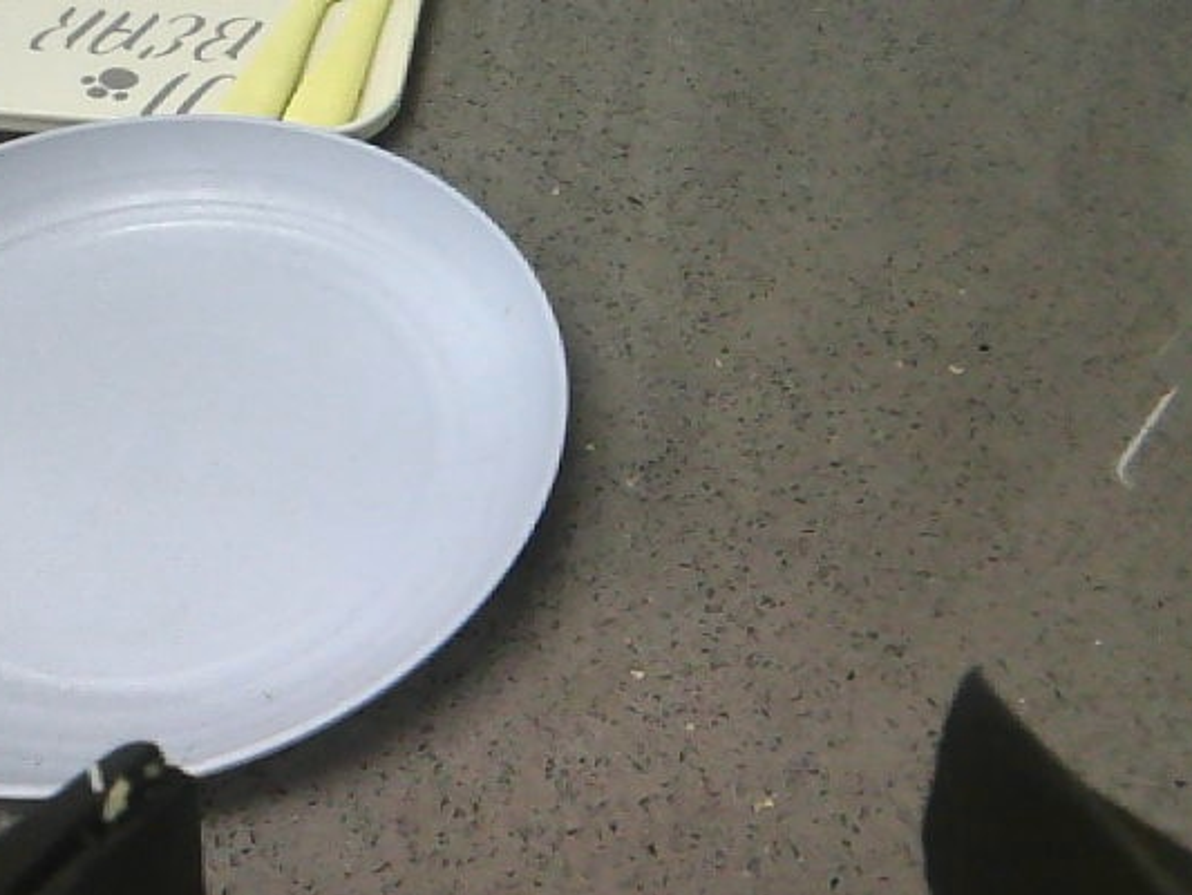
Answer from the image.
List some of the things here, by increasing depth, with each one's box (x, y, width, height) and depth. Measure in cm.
1. yellow plastic utensil: [284, 0, 105, 128], 40.1 cm
2. yellow plastic utensil: [221, 0, 114, 116], 40.7 cm

